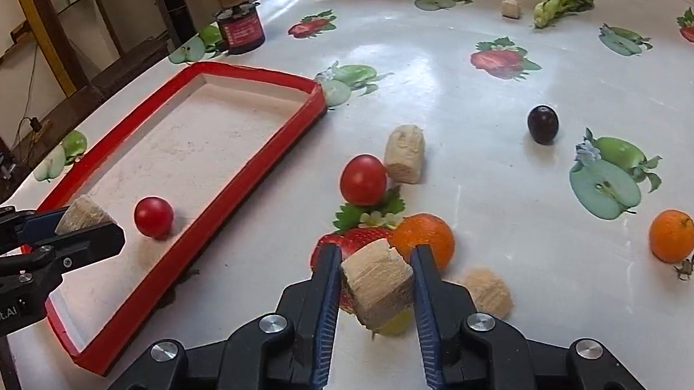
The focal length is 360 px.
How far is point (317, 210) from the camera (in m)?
0.25
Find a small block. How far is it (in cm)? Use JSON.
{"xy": [510, 8], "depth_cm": 42.2}
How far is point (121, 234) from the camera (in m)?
0.16
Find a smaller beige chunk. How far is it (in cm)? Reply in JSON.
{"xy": [379, 284], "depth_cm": 10.6}
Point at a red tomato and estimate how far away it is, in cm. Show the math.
Pixel: (362, 179)
Opposite edges: (363, 154), (363, 206)
Apparent span = 206 - 154 = 52 px
Actual span ≈ 3.4 cm
Depth = focal length · actual span / apparent span = 360 · 3.4 / 52 = 23.5 cm
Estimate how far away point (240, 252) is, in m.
0.23
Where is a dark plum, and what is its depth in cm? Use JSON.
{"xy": [542, 124], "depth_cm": 25.5}
